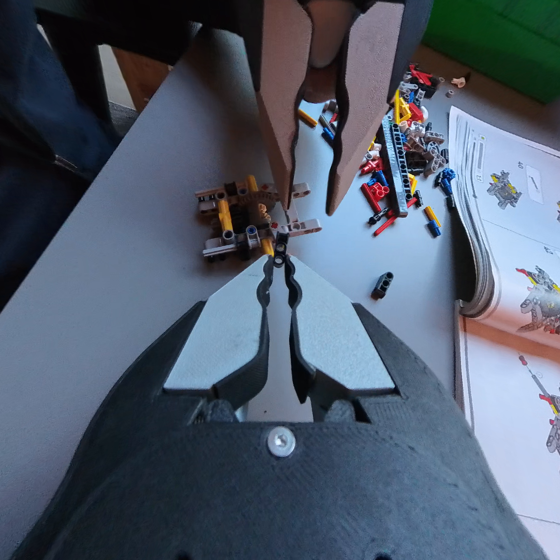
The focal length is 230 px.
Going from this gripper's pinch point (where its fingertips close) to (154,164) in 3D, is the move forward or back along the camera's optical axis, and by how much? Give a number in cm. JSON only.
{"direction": "forward", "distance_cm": 3.9}

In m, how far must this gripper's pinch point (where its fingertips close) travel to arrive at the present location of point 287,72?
0.099

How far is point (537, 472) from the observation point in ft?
0.540

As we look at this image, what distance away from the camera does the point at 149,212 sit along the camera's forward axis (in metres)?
0.178

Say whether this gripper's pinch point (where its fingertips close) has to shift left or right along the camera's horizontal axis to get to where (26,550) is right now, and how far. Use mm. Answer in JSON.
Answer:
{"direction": "left", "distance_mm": 42}

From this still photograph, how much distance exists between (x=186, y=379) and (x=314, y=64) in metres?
0.197

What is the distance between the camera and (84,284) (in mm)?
155

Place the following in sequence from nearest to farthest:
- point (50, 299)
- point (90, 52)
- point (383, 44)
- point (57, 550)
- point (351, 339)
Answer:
1. point (57, 550)
2. point (351, 339)
3. point (383, 44)
4. point (50, 299)
5. point (90, 52)

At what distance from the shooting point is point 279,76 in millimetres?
123

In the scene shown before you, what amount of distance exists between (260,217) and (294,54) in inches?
3.46

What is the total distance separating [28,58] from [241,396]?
0.287m

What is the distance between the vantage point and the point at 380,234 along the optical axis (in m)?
0.212

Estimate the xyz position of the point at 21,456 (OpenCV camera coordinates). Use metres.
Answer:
(-0.135, 0.092, 0.123)

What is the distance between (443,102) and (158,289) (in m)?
0.385

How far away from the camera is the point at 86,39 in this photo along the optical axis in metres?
0.261

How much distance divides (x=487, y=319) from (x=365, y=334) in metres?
0.161

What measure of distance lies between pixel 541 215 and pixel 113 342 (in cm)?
40.9

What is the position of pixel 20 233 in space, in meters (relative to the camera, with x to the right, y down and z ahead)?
(-0.188, -0.034, 0.170)

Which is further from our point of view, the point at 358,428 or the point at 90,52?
the point at 90,52

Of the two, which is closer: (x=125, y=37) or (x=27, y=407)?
(x=27, y=407)

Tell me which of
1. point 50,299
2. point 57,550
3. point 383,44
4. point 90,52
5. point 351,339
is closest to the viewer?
point 57,550

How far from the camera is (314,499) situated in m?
0.042

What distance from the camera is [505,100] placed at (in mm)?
316

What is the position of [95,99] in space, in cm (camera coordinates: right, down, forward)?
(-27.7, -27.1, 35.3)

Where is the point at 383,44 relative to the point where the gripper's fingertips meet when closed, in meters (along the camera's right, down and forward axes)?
(0.052, -0.105, -0.034)

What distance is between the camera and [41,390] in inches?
5.24

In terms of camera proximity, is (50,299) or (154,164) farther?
(154,164)
